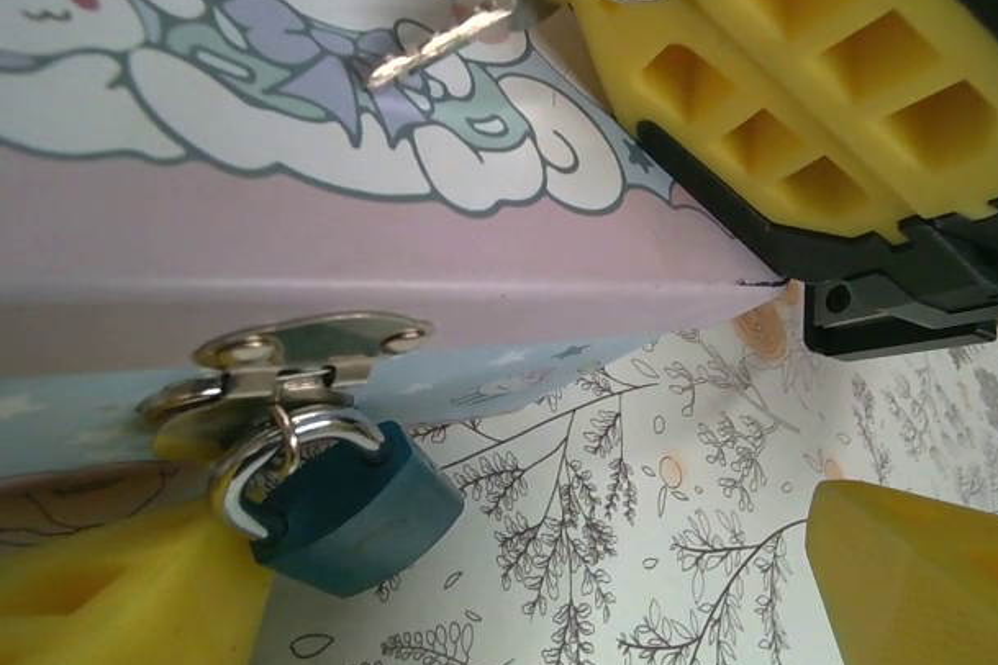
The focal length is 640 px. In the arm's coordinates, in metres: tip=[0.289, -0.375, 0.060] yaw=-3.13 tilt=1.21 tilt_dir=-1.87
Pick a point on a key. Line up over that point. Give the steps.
Key: at (526, 4)
Going straight down, the gripper lands at: (403, 567)
Gap right in the image ≈ -0.034 m (measured in the arm's xy plane; from this camera angle, the point appears right of the landing spot)
Gap up in the image ≈ 0.045 m
Image right, in the arm's axes = (cos(yaw), sin(yaw)) = (cos(-3.13), sin(-3.13)) = (-1.000, -0.012)
Image up, in the arm's axes = (-sin(yaw), cos(yaw)) = (0.012, -1.000)
Move = gap right * image right + gap up * image up = -0.034 * (-1.000, -0.012) + 0.045 * (0.012, -1.000) = (0.035, -0.045) m
New position = tip + move = (0.289, -0.375) + (0.035, -0.045) = (0.324, -0.420) m
Distance to move = sqrt(0.035^2 + (-0.045)^2) = 0.057 m
Lined up to begin with (within 0.02 m)? 0.057 >= 0.02, so no
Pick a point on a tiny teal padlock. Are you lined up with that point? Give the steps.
Tiny teal padlock: at (351, 520)
Going straight down, the gripper lands at: (403, 567)
Gap right in the image ≈ -0.027 m
Gap up in the image ≈ -0.005 m (measured in the arm's xy plane; from this camera angle, the point appears above the landing spot)
Image right, in the arm's axes = (cos(yaw), sin(yaw)) = (cos(-3.13), sin(-3.13)) = (-1.000, -0.012)
Image up, in the arm's axes = (-sin(yaw), cos(yaw)) = (0.012, -1.000)
Move = gap right * image right + gap up * image up = -0.027 * (-1.000, -0.012) + (-0.005) * (0.012, -1.000) = (0.027, 0.005) m
New position = tip + move = (0.289, -0.375) + (0.027, 0.005) = (0.316, -0.370) m
Distance to move = sqrt(0.027^2 + 0.005^2) = 0.027 m
Lined up (within 0.02 m)? 0.027 >= 0.02, so no
